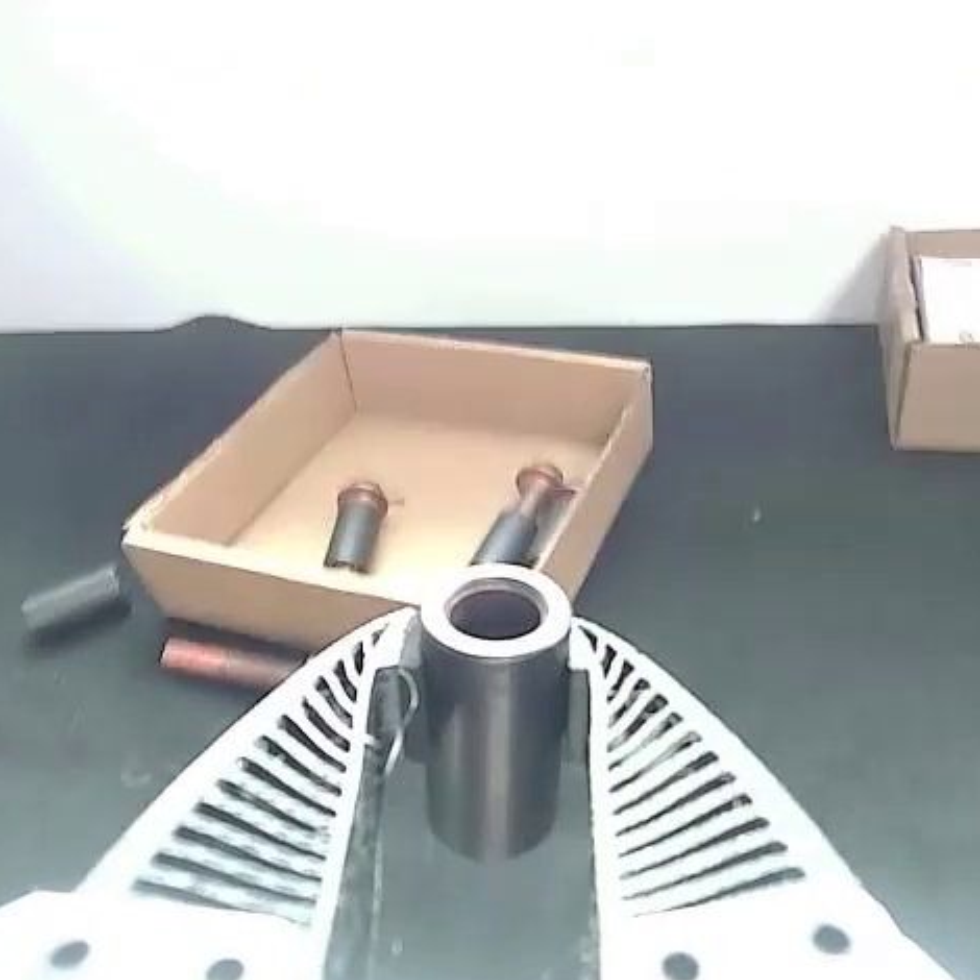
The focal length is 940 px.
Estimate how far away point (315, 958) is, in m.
0.076
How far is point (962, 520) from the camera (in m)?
0.364
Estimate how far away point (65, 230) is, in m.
0.555
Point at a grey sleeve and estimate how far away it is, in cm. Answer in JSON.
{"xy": [495, 712], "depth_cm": 12.2}
